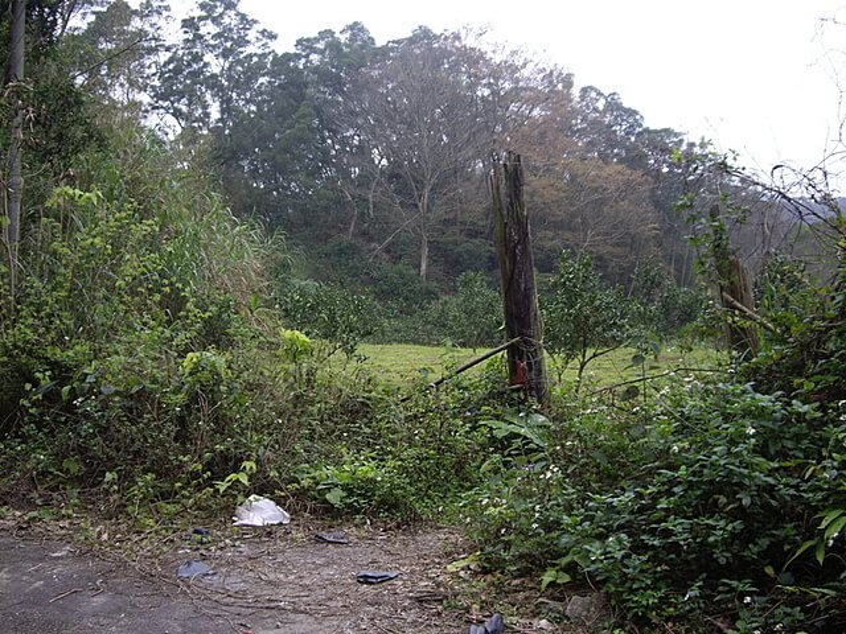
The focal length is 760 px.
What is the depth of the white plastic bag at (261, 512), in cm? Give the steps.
Edge pixels: (234, 513), (290, 516)
Real size ≈ 28.5 cm
Apparent size = √((290 - 234)² + (516 - 513)²) = 56 px
Depth = focal length × real size / apparent size = 760 × 28.5 / 56 = 386.8 cm
